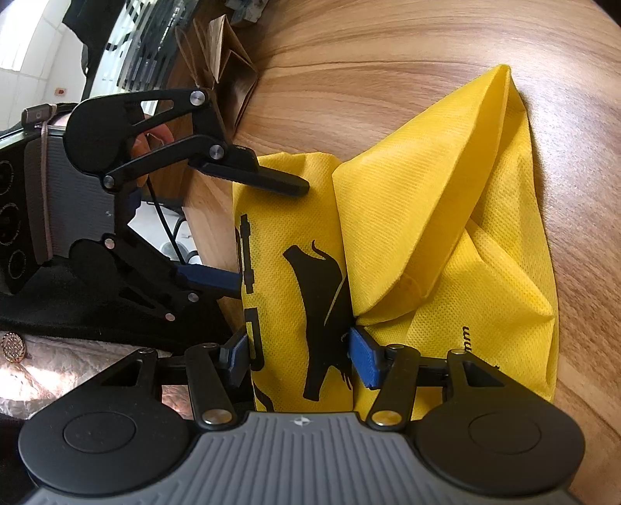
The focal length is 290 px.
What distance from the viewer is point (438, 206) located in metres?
0.102

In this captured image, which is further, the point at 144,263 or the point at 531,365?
the point at 144,263

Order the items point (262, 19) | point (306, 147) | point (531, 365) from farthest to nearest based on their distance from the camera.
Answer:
point (262, 19), point (306, 147), point (531, 365)

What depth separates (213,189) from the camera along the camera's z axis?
495 mm

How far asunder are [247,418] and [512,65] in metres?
0.196

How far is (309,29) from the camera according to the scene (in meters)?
0.283

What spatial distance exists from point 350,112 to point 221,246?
0.282 metres

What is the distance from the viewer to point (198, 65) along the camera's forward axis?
0.445 metres

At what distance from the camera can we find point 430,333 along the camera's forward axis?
121 millimetres

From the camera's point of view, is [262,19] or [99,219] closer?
[99,219]

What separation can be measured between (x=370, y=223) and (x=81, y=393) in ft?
0.413

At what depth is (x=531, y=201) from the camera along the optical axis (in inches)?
3.65

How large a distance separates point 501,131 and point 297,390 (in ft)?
0.497

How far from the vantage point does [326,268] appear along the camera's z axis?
0.141 m

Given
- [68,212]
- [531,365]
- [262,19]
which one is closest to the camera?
[531,365]

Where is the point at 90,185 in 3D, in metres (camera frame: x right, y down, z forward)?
(-0.105, -0.039, 0.112)

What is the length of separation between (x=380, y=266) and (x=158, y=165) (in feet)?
0.357

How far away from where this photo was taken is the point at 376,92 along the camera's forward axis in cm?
18.7

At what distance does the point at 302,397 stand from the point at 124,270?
123 mm

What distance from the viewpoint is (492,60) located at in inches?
4.23

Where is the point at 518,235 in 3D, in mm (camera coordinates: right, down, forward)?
(91, -12, 97)

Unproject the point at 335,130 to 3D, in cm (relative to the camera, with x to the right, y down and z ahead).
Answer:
(2.8, -11.4, 22.5)

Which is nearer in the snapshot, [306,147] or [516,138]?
[516,138]
